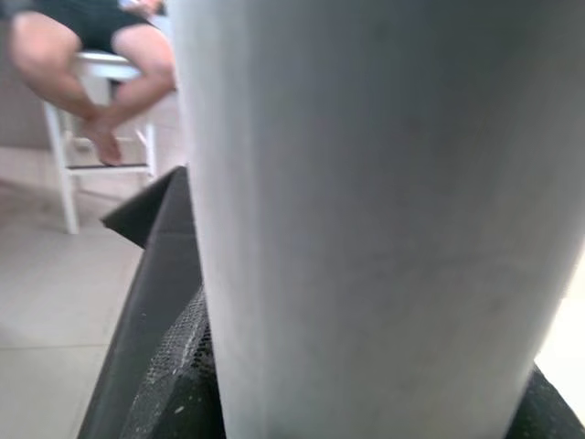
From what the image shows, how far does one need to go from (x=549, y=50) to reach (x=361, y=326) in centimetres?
4.2

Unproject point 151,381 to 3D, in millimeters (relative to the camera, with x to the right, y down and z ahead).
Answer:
(-23, 27, 61)

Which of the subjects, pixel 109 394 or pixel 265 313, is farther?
pixel 109 394

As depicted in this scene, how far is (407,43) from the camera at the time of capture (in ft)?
0.135

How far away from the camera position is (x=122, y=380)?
20.3 centimetres

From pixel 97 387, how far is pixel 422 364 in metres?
0.219

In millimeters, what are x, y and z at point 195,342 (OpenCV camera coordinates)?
(-17, 22, 65)

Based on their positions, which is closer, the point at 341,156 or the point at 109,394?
the point at 341,156

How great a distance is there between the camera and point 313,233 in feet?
0.165

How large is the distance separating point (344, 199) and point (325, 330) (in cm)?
2.1

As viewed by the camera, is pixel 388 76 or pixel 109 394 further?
pixel 109 394

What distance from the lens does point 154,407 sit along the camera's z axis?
5.7 centimetres

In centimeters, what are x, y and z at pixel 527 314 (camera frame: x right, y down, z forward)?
(3.6, 1.5, 5.7)

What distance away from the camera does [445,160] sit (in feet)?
0.148

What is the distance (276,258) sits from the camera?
5.3 centimetres

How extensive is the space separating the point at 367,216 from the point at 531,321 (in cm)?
3.4

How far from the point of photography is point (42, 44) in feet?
3.206

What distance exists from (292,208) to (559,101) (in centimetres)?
3.5

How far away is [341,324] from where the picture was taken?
55 mm

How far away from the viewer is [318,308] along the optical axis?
5.4 cm
